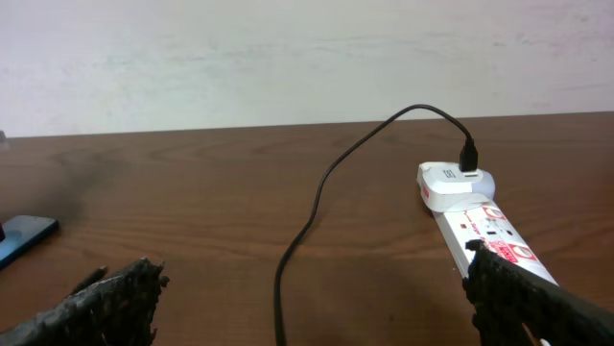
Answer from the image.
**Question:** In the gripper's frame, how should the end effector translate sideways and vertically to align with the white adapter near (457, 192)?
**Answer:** Move the gripper 15.6 centimeters right and 8.2 centimeters down.

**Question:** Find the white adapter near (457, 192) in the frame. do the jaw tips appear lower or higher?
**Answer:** The jaw tips are lower in the frame.

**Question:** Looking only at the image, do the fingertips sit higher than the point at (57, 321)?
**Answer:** Yes.

